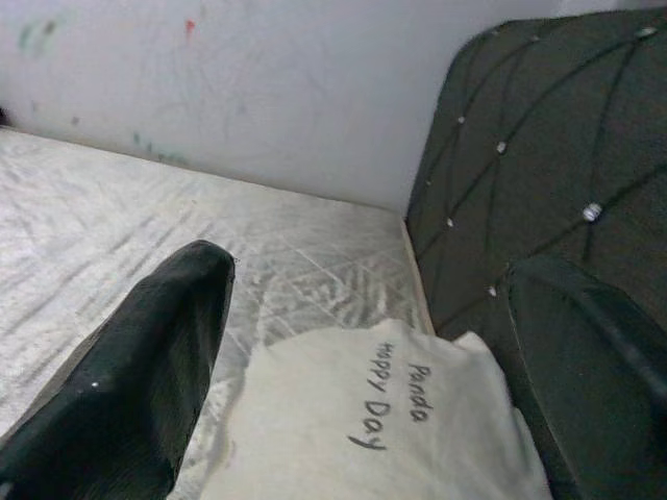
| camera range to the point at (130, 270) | 78.0 centimeters |
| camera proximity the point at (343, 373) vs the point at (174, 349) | The point at (174, 349) |
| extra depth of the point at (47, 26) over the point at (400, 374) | 72.6 centimeters |
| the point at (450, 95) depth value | 102.9 centimeters |
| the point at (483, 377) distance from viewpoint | 46.8 centimeters |
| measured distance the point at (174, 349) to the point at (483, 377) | 46.0 centimeters |
